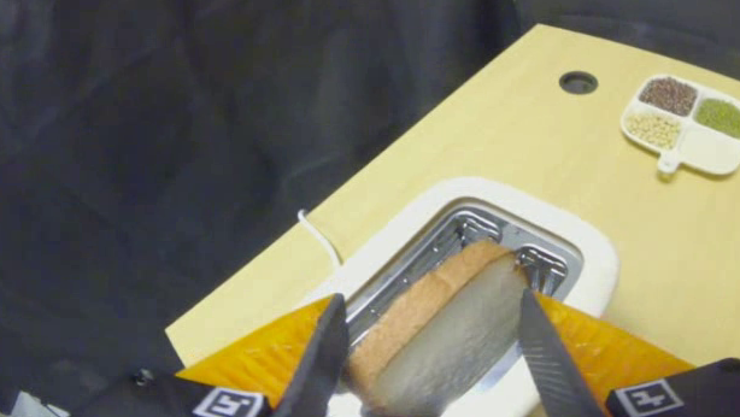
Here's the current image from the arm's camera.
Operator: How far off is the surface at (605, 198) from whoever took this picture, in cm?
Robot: 34.5 cm
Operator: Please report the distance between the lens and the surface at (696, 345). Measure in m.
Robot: 0.227 m
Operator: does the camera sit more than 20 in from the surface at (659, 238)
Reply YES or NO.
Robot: NO
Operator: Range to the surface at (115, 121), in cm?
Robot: 47.2 cm
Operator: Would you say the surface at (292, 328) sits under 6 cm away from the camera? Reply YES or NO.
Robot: NO
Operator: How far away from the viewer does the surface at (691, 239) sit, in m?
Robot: 0.283 m
